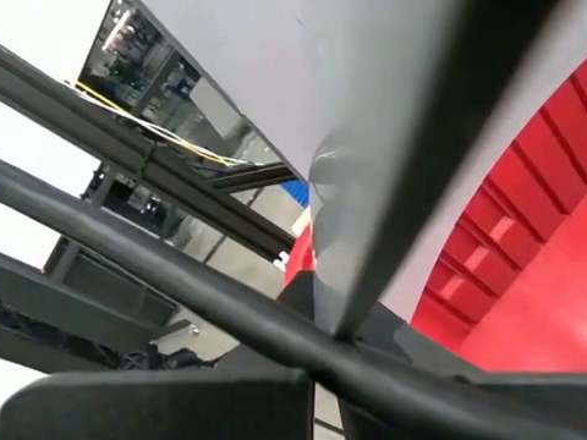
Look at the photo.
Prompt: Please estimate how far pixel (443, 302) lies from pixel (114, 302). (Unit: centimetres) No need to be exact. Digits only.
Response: 228

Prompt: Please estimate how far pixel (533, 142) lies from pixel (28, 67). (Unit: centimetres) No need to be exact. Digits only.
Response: 42

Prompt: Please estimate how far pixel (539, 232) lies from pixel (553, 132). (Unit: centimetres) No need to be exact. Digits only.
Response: 9

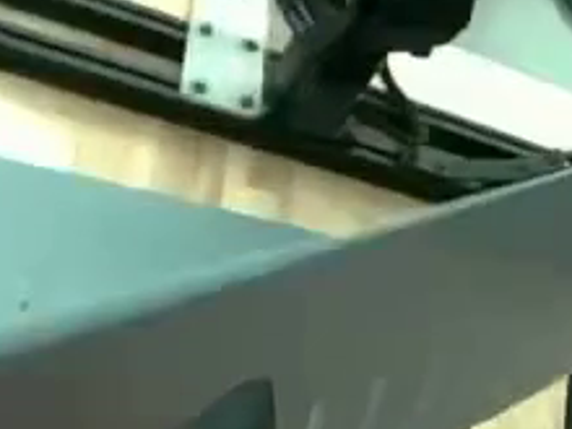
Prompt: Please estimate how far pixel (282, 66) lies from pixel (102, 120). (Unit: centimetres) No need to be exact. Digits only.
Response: 12

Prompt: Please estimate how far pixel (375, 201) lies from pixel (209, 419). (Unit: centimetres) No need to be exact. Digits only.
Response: 46

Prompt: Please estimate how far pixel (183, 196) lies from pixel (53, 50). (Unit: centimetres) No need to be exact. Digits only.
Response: 11

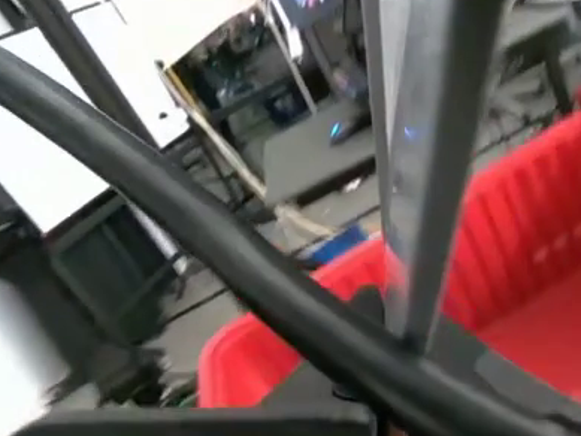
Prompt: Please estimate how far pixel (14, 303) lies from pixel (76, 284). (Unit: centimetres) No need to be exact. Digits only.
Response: 56

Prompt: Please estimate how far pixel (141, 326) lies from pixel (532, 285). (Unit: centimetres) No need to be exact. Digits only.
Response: 262

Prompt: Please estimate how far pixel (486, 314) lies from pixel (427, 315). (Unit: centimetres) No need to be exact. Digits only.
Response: 62

